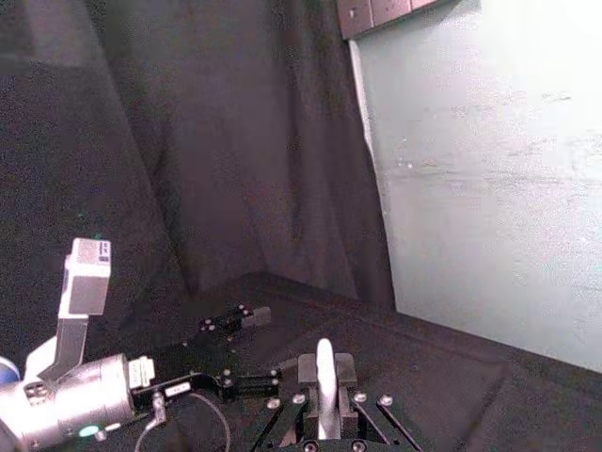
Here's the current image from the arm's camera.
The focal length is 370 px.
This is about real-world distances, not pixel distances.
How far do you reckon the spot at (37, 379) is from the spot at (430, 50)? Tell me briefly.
About 30.3 inches, straight-line.

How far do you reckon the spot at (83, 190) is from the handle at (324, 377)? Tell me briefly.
About 26.0 inches, straight-line.

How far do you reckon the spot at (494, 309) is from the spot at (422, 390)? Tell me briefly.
About 17.9 inches, straight-line.

